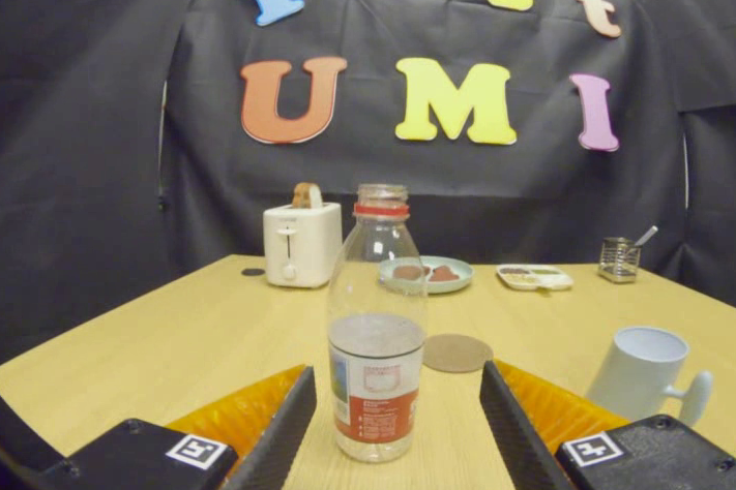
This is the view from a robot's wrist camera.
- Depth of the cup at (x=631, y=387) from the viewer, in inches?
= 7.9
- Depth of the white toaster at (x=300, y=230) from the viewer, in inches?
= 23.3
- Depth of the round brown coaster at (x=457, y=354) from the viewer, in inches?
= 15.7
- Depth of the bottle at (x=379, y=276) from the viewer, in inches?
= 7.4
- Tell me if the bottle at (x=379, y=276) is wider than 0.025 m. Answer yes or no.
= Yes
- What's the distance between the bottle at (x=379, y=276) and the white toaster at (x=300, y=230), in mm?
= 438
